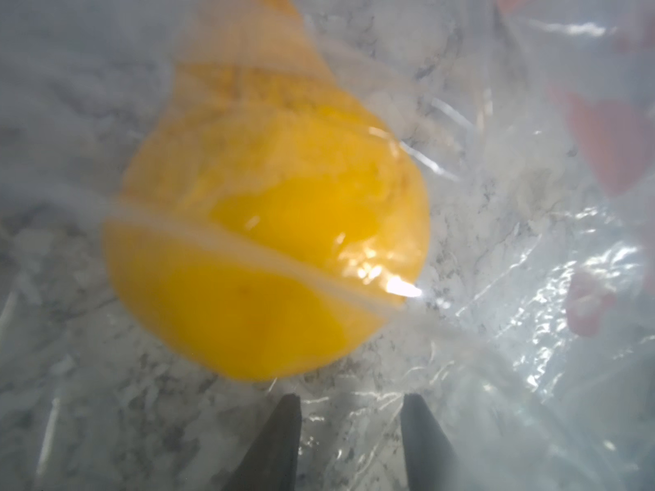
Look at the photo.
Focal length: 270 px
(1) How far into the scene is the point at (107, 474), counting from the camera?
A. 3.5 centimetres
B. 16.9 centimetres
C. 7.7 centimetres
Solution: C. 7.7 centimetres
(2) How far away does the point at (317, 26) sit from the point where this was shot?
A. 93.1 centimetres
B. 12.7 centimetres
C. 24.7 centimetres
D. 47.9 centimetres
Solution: B. 12.7 centimetres
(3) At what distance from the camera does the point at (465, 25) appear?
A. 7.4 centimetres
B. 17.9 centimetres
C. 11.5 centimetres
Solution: B. 17.9 centimetres
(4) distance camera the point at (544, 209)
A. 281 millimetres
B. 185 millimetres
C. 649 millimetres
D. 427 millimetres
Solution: B. 185 millimetres
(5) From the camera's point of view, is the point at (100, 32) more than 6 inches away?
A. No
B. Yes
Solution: A. No
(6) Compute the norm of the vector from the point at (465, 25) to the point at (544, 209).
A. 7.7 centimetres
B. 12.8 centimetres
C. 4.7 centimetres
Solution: B. 12.8 centimetres
